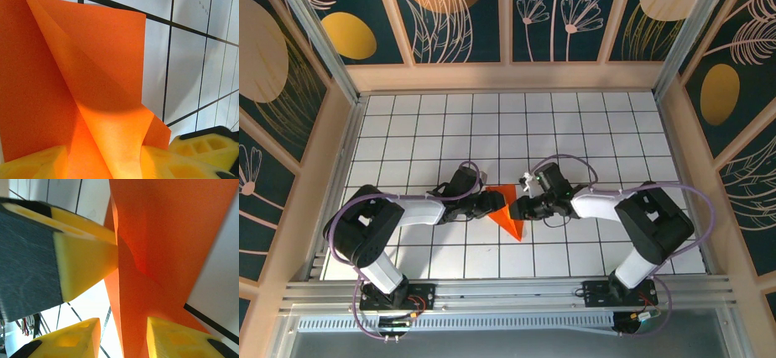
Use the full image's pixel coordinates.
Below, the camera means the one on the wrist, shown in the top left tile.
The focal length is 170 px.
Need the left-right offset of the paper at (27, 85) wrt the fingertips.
left 0.034 metres

